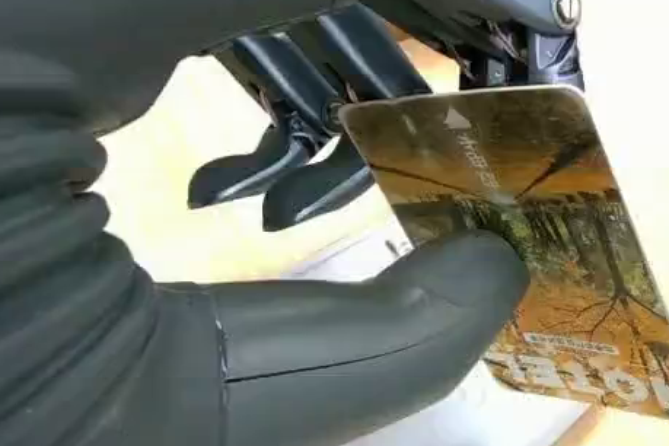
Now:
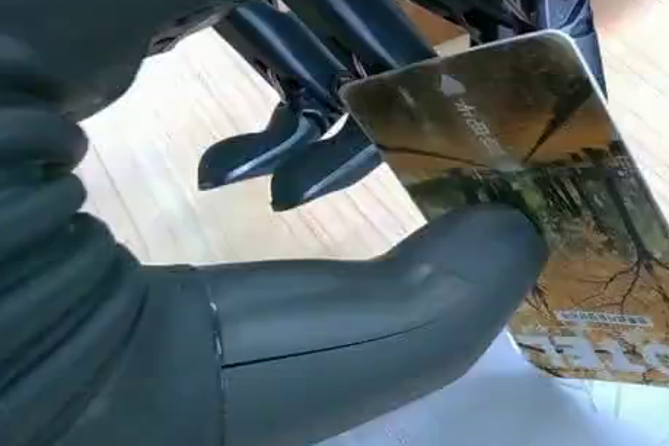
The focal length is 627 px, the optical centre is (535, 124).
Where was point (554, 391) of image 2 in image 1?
hidden
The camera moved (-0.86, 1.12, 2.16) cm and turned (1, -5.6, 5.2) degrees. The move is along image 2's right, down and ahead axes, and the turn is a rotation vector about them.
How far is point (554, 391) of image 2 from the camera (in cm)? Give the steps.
Match in image 1: hidden, so can't triangulate
Estimated depth ≈ 15.5 cm
